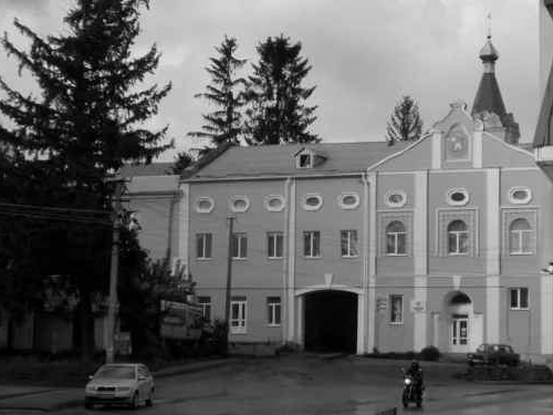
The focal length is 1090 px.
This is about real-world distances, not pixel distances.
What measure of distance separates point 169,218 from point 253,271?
6.38 m

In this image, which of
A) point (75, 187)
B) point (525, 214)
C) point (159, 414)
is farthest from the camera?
point (525, 214)

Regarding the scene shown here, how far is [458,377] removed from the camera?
165 ft

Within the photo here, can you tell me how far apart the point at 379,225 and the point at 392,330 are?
6019 mm

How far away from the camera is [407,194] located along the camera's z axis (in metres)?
61.2

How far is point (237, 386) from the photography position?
146 feet

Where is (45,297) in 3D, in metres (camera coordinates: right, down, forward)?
(-10.13, 3.93, 47.83)

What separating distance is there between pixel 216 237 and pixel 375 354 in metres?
12.2

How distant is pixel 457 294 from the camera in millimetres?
59991

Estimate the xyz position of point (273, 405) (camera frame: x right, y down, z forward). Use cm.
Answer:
(-9, 648, 3555)

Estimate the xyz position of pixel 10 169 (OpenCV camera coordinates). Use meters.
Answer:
(-11.14, -1.57, 45.61)

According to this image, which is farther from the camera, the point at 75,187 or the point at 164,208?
the point at 164,208

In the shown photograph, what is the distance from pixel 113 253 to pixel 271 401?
10.1 m

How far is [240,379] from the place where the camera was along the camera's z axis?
48.1m

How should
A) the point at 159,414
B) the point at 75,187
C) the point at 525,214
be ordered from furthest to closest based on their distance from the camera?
the point at 525,214, the point at 75,187, the point at 159,414

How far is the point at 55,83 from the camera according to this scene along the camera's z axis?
152 ft

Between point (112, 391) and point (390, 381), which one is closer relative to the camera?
point (112, 391)

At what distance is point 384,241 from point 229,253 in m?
8.91

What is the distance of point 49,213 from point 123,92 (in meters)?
6.44

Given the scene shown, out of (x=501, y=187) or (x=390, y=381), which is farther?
(x=501, y=187)

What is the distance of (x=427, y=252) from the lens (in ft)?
198

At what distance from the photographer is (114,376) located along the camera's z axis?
1336 inches

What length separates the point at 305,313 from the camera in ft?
209
